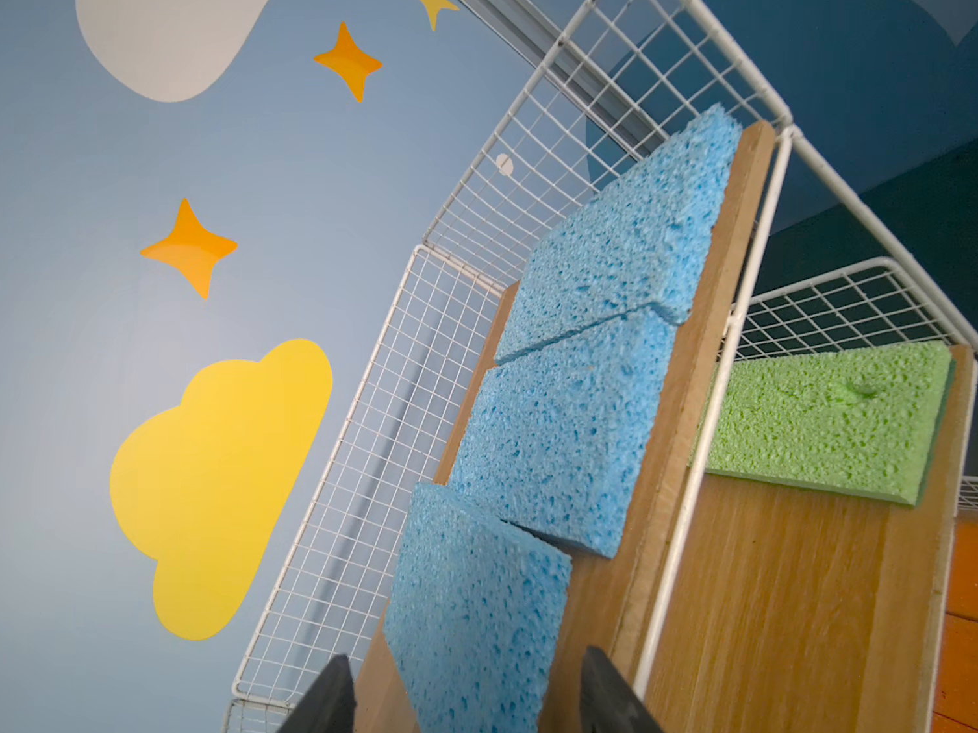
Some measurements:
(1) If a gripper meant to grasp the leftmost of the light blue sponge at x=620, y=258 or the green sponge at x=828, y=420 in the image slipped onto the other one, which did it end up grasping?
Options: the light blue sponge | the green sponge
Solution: the green sponge
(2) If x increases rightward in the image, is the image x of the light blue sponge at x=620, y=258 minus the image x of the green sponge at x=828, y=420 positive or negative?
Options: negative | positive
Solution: negative
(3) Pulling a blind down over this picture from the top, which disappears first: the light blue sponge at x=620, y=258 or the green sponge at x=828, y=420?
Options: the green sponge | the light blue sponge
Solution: the light blue sponge
